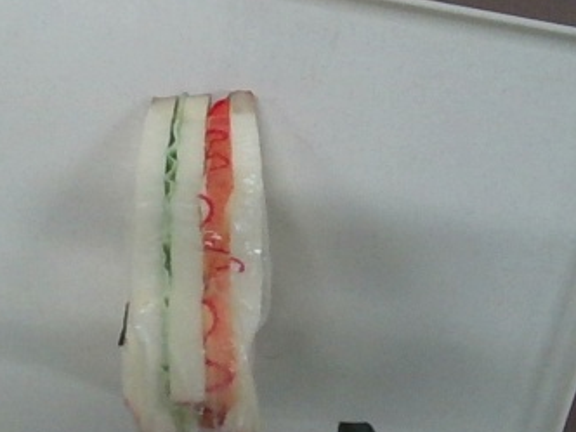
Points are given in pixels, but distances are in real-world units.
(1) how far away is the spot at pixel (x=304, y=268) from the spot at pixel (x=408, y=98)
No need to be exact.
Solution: about 9 centimeters
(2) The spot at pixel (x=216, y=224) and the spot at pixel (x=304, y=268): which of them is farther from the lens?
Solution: the spot at pixel (x=304, y=268)
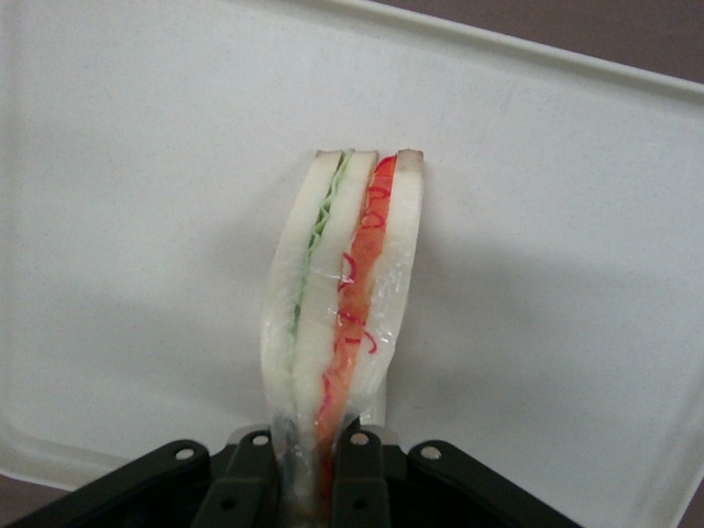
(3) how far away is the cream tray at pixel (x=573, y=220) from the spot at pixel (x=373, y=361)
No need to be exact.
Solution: about 12 centimeters
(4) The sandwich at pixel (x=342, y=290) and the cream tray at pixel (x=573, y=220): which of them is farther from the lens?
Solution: the cream tray
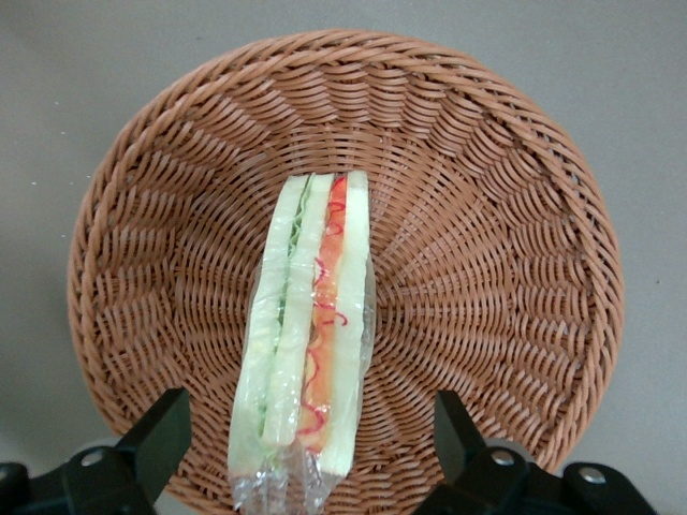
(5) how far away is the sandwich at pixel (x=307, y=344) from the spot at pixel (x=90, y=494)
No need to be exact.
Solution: about 9 centimeters
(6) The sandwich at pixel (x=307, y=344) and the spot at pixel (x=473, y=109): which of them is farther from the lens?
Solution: the spot at pixel (x=473, y=109)
